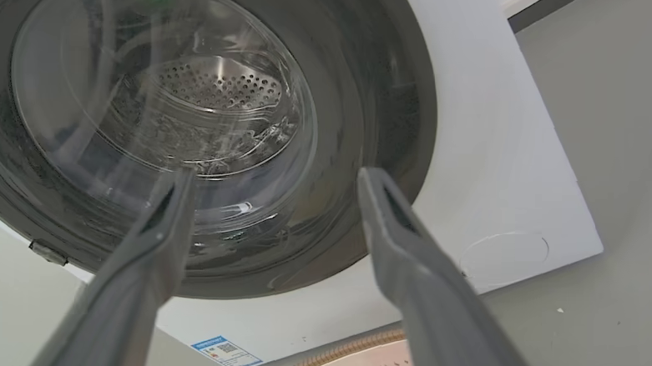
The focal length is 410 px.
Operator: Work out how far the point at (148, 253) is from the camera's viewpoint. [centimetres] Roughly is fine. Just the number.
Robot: 8
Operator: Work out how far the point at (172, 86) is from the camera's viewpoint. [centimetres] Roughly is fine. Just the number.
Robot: 43
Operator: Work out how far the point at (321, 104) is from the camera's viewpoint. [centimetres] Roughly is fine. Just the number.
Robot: 37
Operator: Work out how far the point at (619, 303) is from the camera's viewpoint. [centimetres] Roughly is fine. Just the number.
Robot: 55
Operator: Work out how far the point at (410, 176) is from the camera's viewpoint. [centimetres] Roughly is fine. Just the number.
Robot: 40
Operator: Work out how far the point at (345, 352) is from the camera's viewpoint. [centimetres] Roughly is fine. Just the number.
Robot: 53
